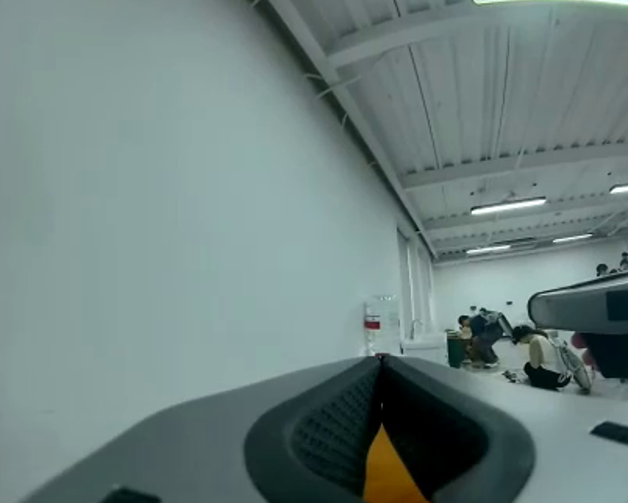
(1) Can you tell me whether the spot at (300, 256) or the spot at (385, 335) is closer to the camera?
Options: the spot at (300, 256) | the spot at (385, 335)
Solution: the spot at (300, 256)
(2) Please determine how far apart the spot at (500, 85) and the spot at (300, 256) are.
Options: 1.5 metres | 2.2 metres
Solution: 2.2 metres
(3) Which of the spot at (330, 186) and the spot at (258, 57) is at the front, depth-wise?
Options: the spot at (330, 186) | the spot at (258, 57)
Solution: the spot at (258, 57)
